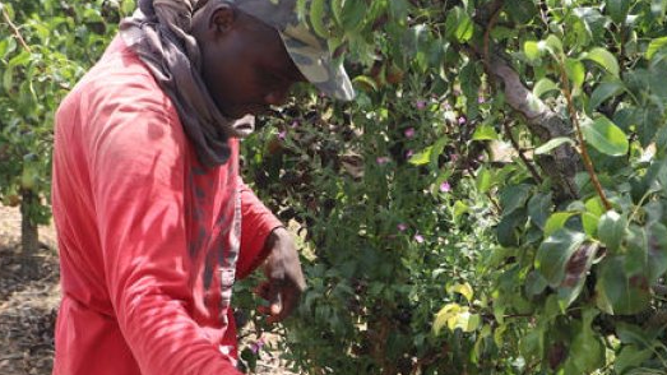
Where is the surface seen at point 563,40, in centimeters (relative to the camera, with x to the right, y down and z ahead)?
(42, -27, 186)

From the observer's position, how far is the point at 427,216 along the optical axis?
9.72 ft

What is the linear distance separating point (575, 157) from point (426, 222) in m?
1.18

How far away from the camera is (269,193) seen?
11.1 feet

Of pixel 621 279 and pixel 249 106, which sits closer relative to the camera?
pixel 621 279

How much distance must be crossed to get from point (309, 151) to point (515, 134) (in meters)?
1.16

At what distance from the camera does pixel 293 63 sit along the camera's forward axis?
2.08 meters

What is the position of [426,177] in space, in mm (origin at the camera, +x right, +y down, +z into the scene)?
(263, -27, 2920)

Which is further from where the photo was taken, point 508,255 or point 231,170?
point 231,170

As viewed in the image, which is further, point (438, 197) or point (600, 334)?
point (438, 197)

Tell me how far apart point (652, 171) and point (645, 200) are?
0.33 ft

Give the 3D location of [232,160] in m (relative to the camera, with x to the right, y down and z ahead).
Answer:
(-0.23, -0.06, 2.43)

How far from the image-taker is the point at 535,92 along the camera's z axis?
1.45m

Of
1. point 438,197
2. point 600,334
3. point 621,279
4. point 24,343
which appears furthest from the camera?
point 24,343

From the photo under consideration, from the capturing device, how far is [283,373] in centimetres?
468

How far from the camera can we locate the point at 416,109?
9.50 ft

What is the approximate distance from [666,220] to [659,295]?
181 mm

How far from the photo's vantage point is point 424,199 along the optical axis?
2.96m

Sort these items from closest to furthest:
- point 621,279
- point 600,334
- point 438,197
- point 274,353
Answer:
point 621,279
point 600,334
point 438,197
point 274,353

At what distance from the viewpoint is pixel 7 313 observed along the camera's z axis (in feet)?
22.4

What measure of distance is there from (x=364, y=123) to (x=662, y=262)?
67.4 inches

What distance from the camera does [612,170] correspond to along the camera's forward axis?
1.72 meters

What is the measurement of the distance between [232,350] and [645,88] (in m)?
1.29
